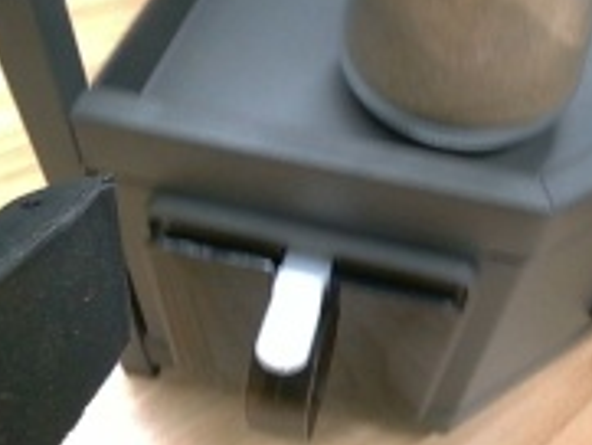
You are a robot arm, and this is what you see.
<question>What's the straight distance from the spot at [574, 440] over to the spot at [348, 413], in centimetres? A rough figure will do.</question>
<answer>It comes to 9 centimetres.</answer>
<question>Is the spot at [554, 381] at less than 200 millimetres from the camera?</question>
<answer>no</answer>
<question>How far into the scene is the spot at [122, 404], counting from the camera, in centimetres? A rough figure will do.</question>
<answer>Roughly 28 centimetres.</answer>
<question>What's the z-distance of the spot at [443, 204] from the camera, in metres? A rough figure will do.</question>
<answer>0.17 metres from the camera.</answer>
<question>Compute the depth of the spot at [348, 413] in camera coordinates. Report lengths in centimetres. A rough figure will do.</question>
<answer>About 27 centimetres.</answer>
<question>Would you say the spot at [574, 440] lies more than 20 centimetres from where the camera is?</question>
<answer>yes</answer>
